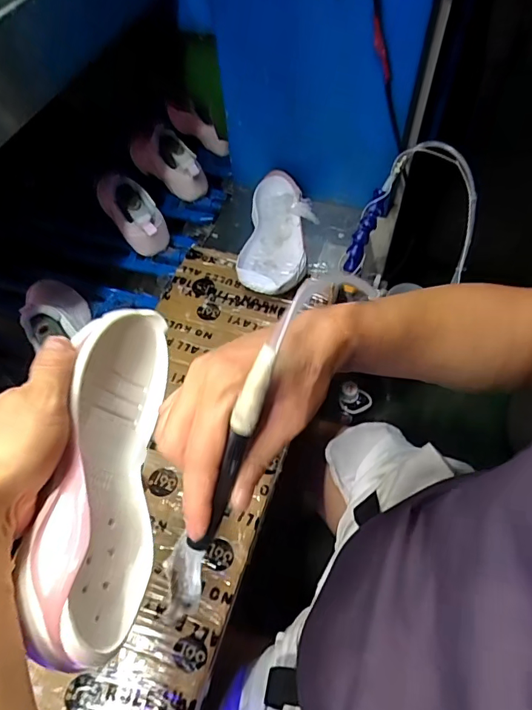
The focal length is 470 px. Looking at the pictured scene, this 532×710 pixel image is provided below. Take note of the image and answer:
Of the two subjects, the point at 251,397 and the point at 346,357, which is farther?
the point at 346,357

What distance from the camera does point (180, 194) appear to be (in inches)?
33.32

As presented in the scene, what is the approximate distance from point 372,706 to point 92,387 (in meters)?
0.266

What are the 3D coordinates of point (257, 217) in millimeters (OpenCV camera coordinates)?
(-14, -224, 765)

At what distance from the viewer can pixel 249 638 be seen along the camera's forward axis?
1212 mm

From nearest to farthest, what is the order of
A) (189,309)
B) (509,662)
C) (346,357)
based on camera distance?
(509,662) → (346,357) → (189,309)

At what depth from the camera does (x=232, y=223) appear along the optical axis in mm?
797

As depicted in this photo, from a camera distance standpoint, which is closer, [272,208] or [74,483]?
[74,483]

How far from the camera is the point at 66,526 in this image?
26.4 centimetres

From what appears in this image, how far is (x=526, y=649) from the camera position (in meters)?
0.209

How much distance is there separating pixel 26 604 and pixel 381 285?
0.659 meters

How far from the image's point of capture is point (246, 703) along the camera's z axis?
499mm

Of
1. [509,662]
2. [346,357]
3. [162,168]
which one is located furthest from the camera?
[162,168]

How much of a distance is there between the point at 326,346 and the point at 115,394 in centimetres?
17.0

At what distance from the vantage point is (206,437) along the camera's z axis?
250 millimetres

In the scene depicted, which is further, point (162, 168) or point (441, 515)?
point (162, 168)

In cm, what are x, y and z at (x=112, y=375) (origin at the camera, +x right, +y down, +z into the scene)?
(-11.8, 1.6, 35.8)

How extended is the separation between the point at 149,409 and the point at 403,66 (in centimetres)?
68.6

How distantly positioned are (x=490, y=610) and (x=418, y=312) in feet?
0.621

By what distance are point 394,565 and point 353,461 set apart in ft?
1.072

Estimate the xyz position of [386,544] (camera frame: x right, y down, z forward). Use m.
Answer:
(0.094, 0.149, 0.365)

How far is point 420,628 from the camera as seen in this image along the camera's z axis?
278 mm

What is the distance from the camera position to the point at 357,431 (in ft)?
2.292
